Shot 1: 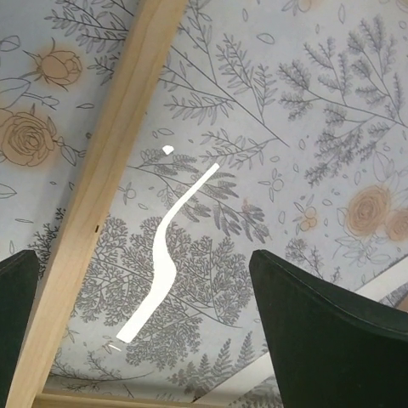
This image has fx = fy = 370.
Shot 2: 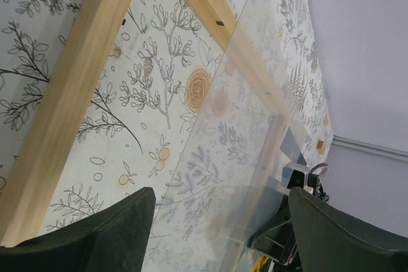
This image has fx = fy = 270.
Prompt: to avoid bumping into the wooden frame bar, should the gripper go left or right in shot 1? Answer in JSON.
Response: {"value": "right"}

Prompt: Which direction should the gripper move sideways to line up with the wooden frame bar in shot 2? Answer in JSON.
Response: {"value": "left"}

